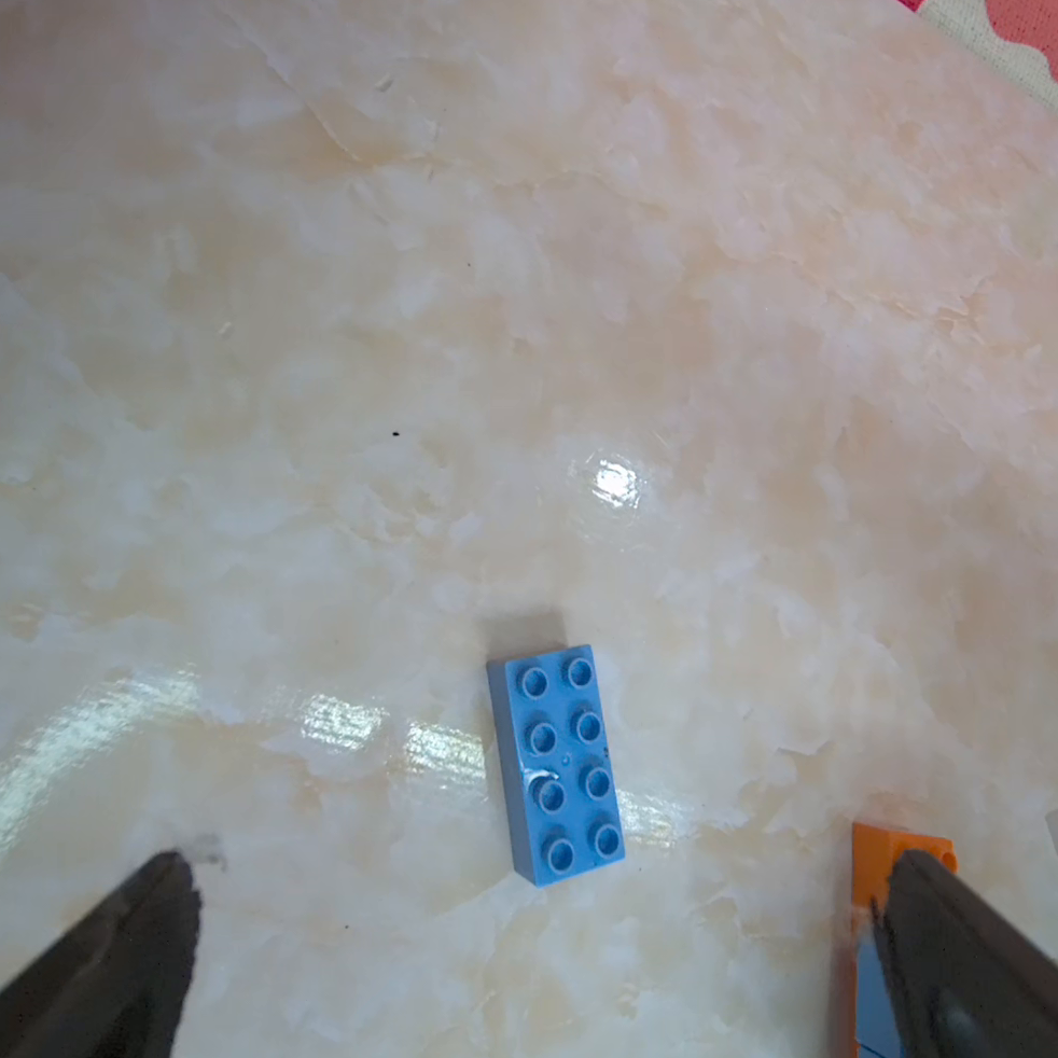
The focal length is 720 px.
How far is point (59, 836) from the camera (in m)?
0.19
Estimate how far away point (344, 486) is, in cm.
24.3
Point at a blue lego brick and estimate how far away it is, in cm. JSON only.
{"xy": [548, 692], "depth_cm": 23.2}
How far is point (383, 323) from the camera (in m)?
0.26
